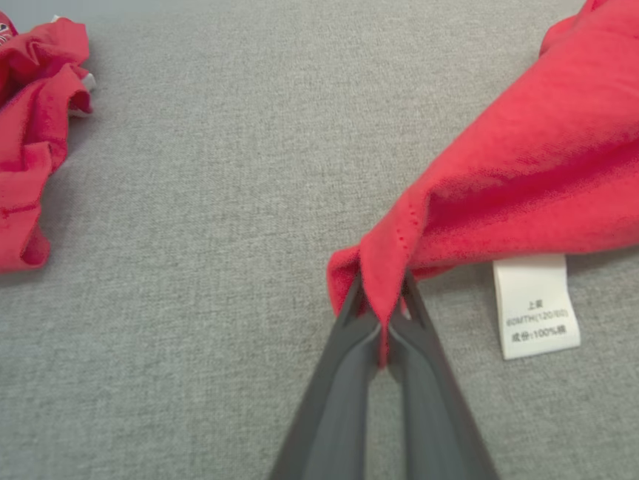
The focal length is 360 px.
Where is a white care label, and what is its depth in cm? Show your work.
Location: (535, 308)
Edge pixels: (527, 256), (543, 352)
Size in pixels = √((543 - 527)² + (352 - 256)²) = 97 px
Actual size ≈ 3.1 cm
Distance from the camera = focal length × actual size / size in pixels = 360 × 3.1 / 97 = 11.5 cm
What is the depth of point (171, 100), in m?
0.191
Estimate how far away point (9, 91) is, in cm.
16.5
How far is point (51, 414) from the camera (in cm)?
10.6
